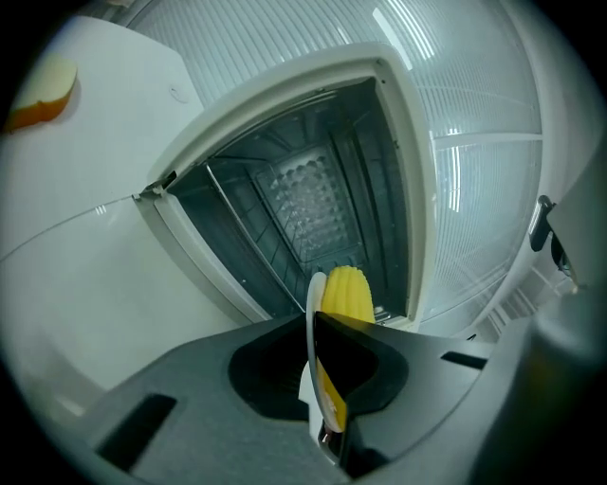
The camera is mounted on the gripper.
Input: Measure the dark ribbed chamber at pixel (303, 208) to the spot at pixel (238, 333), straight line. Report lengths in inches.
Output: 12.9 inches
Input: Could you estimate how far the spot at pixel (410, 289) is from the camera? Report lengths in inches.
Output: 7.0 inches
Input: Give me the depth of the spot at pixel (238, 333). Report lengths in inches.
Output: 2.6 inches
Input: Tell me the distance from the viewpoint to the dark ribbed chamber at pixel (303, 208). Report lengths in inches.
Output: 14.3 inches
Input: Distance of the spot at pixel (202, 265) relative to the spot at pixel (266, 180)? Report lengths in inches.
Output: 9.7 inches
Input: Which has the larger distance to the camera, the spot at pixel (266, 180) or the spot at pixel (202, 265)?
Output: the spot at pixel (266, 180)
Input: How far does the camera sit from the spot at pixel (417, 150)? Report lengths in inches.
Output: 3.2 inches
